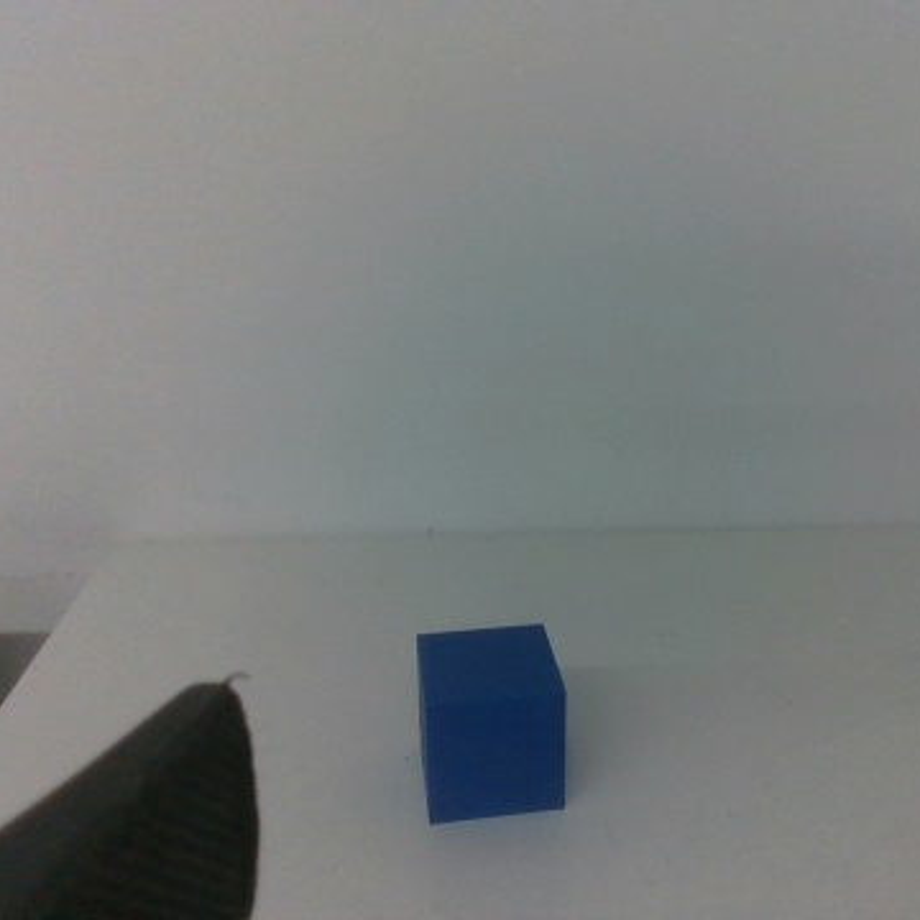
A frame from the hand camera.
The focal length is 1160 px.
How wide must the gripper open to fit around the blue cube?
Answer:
Approx. 5.0 cm
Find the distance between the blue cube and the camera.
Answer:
Approx. 41.8 cm
